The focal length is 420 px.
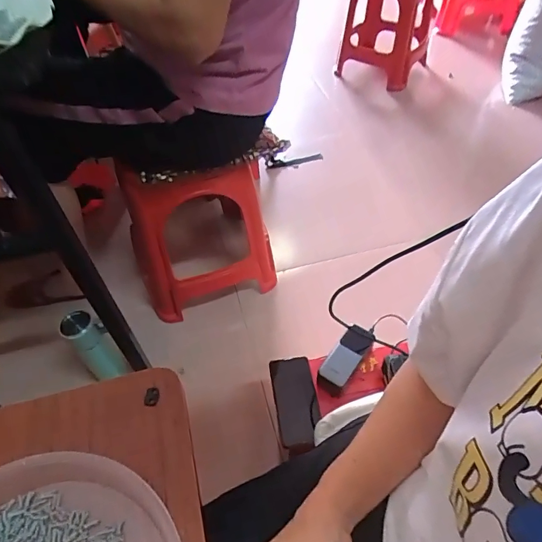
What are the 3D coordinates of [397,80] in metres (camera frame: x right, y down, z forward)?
(0.551, -0.829, 1.808)

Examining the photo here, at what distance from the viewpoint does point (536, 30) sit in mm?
1677

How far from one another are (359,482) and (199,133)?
573 millimetres

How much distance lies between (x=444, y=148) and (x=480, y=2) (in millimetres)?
950

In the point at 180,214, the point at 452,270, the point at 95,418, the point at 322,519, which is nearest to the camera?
the point at 452,270

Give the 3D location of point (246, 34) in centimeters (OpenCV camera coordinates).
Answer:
(-3.7, -36.2, 63.6)

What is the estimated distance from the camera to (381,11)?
6.642ft

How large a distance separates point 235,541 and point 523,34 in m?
2.072

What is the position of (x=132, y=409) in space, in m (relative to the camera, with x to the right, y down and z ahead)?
(-0.139, 0.139, 0.417)

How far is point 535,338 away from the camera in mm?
234

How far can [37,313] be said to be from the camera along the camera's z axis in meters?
1.146

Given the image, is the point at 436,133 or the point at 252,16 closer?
the point at 252,16

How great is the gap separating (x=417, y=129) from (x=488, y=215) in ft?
5.982

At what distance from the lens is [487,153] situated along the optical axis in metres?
2.000

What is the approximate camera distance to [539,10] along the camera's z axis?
5.387ft

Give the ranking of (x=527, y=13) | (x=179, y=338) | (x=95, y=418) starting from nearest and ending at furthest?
1. (x=95, y=418)
2. (x=179, y=338)
3. (x=527, y=13)

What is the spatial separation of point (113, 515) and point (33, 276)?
938mm

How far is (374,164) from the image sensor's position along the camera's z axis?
182.1 cm

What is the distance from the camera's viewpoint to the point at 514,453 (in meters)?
0.222

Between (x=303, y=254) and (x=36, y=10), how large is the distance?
1427mm

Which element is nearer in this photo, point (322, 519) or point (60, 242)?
point (322, 519)

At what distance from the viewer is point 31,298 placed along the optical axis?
113.1 centimetres

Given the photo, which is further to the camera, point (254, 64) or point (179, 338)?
point (179, 338)
